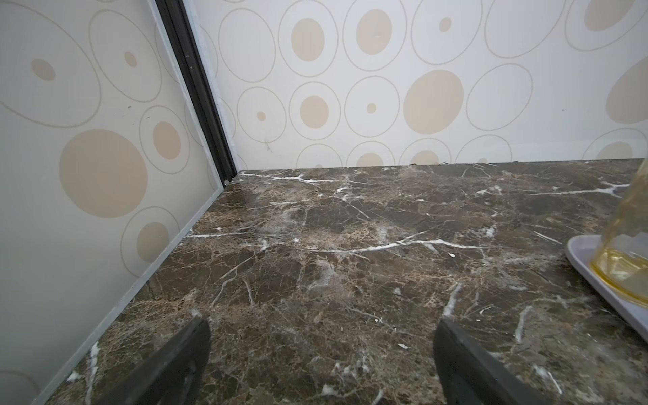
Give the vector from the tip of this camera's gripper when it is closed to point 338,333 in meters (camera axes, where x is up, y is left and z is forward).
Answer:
(-0.059, -0.016, 0.110)

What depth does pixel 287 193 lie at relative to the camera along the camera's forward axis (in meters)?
0.40

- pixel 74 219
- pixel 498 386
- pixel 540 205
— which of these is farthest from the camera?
pixel 540 205

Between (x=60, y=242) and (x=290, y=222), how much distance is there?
0.25 m

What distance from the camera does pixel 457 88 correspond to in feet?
1.33

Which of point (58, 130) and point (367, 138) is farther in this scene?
point (367, 138)

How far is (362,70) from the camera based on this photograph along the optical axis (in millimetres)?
409

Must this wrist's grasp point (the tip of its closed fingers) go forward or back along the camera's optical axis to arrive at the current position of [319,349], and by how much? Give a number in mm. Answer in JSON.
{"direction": "forward", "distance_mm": 101}

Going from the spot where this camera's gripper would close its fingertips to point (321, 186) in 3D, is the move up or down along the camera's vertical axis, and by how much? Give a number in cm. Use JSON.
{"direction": "up", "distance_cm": 7.8}

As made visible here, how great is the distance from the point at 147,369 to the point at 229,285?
20.3 centimetres

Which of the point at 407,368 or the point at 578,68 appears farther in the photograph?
the point at 578,68

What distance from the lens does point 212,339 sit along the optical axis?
0.691 ft

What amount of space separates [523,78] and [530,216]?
0.801ft

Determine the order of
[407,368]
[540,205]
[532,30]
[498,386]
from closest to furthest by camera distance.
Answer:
1. [498,386]
2. [407,368]
3. [540,205]
4. [532,30]

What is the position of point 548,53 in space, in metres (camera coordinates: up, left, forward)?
(0.225, -0.367, 0.366)

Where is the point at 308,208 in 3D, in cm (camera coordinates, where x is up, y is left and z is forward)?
(-0.9, 2.0, 36.0)

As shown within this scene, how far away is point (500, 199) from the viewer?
1.088ft

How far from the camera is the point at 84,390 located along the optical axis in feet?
0.61

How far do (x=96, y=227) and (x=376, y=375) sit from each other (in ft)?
1.15

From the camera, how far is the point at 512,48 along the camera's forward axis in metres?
0.37

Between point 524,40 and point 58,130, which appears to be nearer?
point 58,130

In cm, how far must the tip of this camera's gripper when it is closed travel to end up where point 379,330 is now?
13.3

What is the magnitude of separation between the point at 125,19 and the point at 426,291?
50.7 centimetres

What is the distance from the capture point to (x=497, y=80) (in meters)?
0.39

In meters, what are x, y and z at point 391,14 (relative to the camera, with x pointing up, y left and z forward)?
(0.282, -0.112, 0.364)

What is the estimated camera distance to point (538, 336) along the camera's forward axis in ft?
0.61
